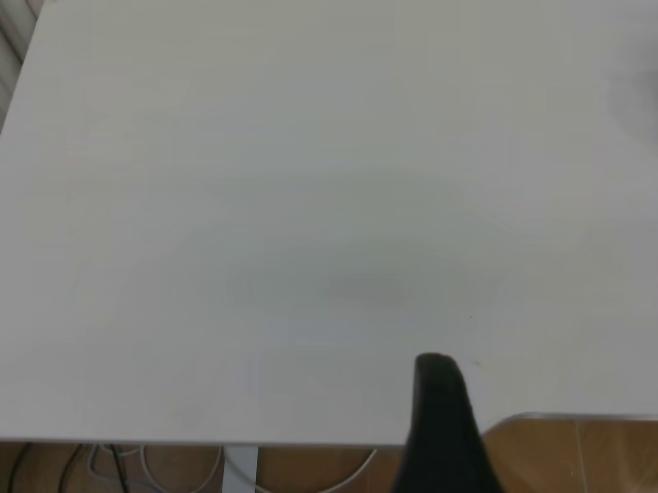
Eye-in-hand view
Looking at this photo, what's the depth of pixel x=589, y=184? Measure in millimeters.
Roughly 550 millimeters.

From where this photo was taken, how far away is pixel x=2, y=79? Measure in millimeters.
Approximately 644 millimeters.

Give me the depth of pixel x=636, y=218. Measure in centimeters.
It's roughly 53.5 centimeters from the lens.

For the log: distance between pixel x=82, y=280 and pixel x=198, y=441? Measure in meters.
It's about 0.167 meters.

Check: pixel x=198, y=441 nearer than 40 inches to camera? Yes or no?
Yes.

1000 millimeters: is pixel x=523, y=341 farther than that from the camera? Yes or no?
No.

